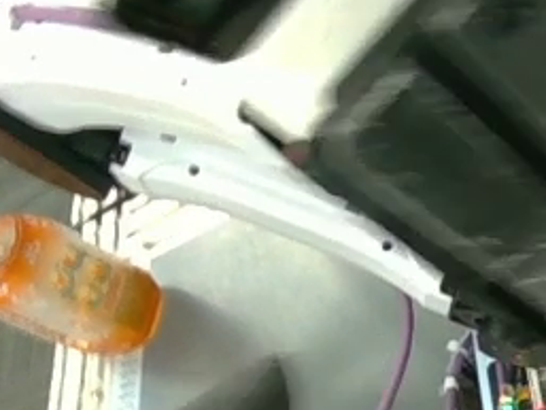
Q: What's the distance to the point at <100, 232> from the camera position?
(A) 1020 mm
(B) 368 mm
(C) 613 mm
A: A
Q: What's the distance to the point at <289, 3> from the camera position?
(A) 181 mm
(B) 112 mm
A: A
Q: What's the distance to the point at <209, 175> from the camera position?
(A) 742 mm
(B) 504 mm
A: B
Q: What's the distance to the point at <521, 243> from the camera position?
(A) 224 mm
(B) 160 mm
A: B
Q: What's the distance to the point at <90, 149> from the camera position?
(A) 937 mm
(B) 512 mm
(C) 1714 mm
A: B
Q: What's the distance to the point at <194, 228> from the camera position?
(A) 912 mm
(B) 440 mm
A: A
